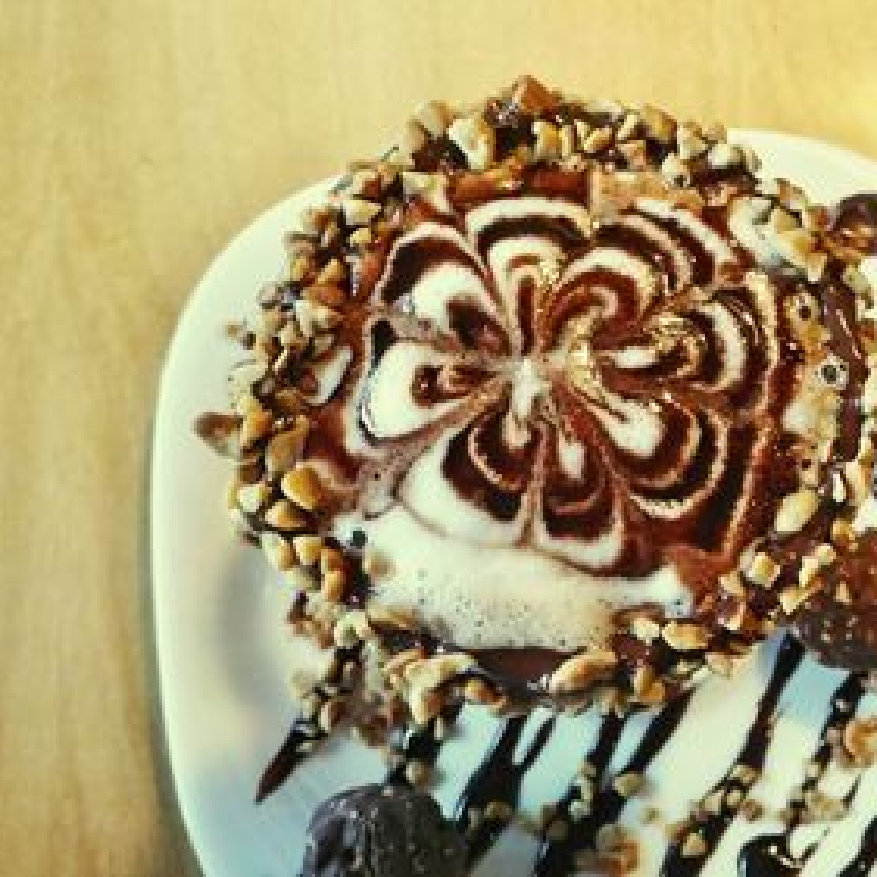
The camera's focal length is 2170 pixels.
The vector from the ice cream dessert at column 553, row 410 to the chocolate piece at column 382, row 837 has a length of 8 centimeters.
At full length, the chocolate piece at column 382, row 837 measures close to 3 centimeters.
A gripper closing on the ice cream dessert at column 553, row 410 needs an opening of about 11 centimeters.
The distance from the camera to the chocolate piece at column 382, row 837 comes out to 38 centimeters.
From the lens, the ice cream dessert at column 553, row 410 is about 37 centimeters away.
